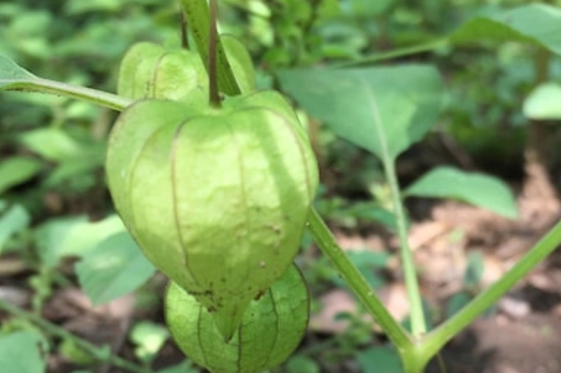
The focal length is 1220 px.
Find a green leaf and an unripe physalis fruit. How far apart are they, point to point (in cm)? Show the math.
Green leaf: pixel (547, 32), depth ~ 28.2 cm
Unripe physalis fruit: pixel (214, 193), depth ~ 18.4 cm
Offset across the image ~ 7.7 cm
Depth offset = 28.2 - 18.4 = 9.8 cm
Straight-line distance = sqrt(offset across the image**2 + depth offset**2) = sqrt(7.7**2 + 9.8**2) = 12.5 cm
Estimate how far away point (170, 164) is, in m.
0.183
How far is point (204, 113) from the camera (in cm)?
18.9
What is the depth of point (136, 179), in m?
0.185
